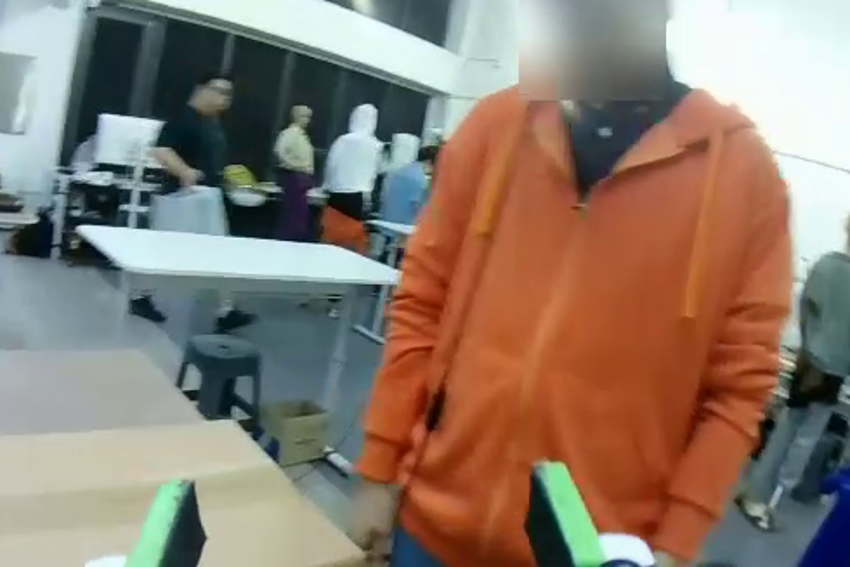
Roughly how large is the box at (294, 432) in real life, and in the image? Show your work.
Real size ≈ 24.3 cm
Edge pixels: (294, 403), (294, 463)
Size in the image = 463 - 403 = 60 px
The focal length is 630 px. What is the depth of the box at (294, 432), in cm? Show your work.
Depth = focal length · real size / size in the image = 630 · 24.3 / 60 = 255.2 cm
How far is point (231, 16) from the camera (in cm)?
466.6
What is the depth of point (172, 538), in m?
0.12
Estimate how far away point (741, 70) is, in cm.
337.8
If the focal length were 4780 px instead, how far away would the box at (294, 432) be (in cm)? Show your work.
Depth = focal length · real size / size in the image = 4780 · 24.3 / 60 = 1935.9 cm
